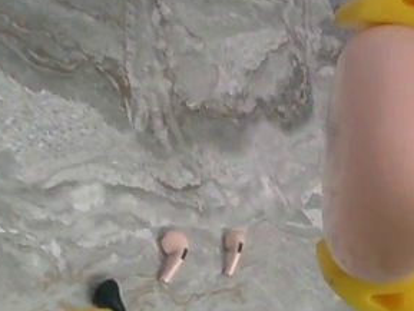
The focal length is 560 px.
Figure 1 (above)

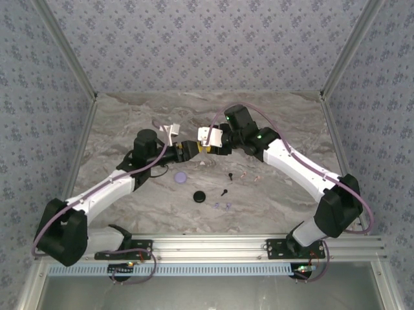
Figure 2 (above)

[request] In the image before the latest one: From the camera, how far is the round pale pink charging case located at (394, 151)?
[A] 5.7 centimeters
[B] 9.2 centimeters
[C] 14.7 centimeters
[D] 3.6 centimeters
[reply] B
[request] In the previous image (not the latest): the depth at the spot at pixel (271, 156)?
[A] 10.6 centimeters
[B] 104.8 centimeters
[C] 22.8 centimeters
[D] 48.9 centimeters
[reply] D
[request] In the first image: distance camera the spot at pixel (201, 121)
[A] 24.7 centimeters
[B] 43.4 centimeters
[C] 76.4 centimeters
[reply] B
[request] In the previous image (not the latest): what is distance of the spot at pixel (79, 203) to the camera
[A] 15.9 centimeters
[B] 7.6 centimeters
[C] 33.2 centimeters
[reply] C
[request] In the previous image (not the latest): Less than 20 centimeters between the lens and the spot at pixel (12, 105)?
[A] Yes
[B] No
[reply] B
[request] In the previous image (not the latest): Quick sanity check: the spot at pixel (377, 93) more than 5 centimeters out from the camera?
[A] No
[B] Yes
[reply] B
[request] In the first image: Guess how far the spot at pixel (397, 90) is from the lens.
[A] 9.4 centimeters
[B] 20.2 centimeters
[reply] A
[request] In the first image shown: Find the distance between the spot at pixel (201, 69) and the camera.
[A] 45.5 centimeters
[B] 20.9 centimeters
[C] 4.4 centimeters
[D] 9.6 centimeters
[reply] A
